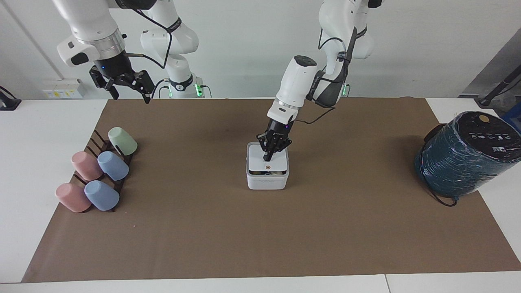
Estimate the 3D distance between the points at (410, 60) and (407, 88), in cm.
29.2
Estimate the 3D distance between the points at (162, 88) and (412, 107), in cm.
131.5
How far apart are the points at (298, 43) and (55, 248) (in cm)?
164.6
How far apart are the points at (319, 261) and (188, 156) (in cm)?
63.6
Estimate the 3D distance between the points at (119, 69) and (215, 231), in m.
0.573
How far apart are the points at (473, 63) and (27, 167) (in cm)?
280.5
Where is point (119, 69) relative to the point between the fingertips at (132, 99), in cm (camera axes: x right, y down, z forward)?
3.4, -4.8, -12.4
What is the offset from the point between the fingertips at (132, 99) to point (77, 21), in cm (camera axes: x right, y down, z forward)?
1.5, -10.5, -23.6
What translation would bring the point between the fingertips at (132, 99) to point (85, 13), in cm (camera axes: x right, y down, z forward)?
3.7, -11.7, -24.5
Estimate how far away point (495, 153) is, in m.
0.765
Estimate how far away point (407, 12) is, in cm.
156.1
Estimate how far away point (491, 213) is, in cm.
92.4
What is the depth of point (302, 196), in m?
0.944
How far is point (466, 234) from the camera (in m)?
0.878
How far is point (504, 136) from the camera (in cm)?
80.5
